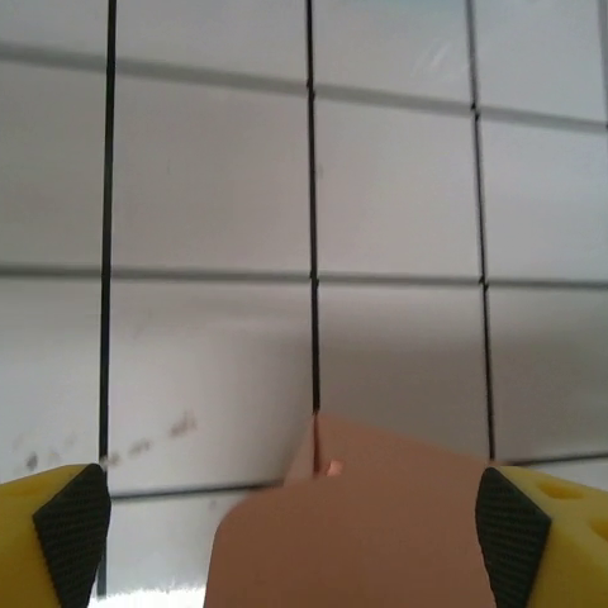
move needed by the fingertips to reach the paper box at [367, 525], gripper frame right 3.7 cm, down 12.5 cm, forward 9.7 cm
